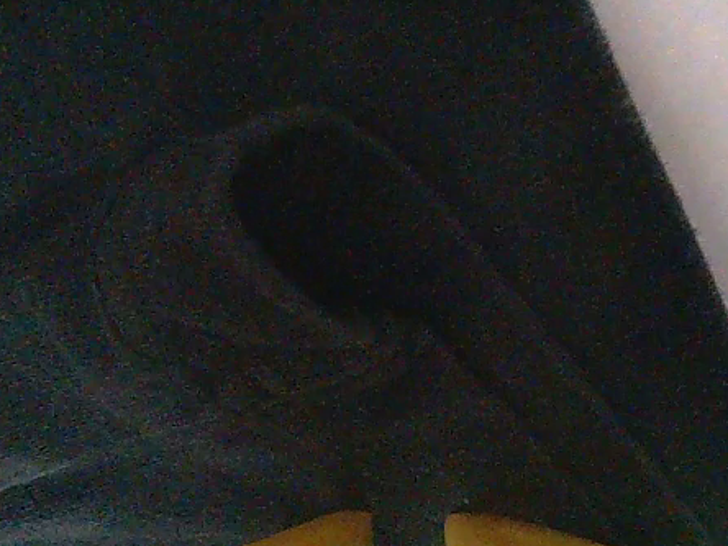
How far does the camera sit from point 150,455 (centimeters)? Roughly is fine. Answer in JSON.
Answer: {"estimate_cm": 9}
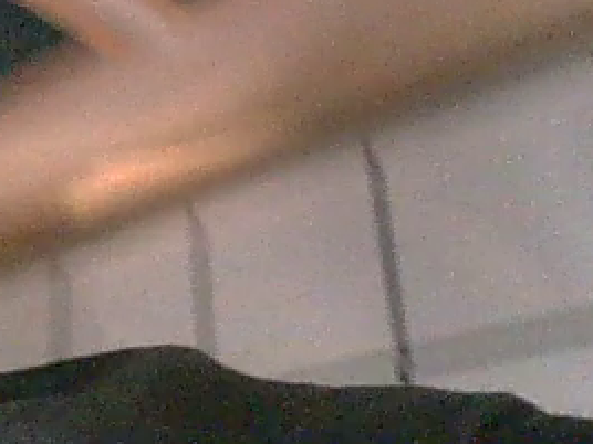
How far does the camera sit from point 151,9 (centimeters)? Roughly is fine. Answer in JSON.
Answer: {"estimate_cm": 33}
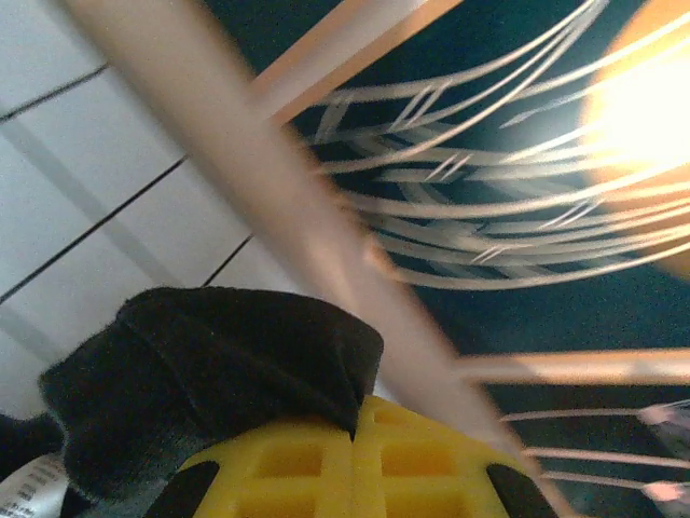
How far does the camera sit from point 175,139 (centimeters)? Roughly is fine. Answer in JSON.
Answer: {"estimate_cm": 41}
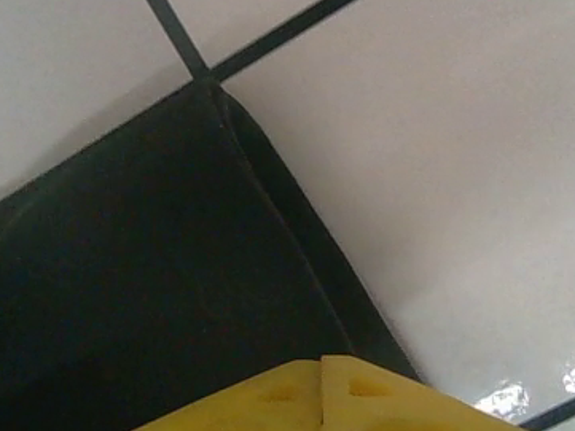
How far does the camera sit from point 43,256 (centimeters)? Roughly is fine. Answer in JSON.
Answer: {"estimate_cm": 14}
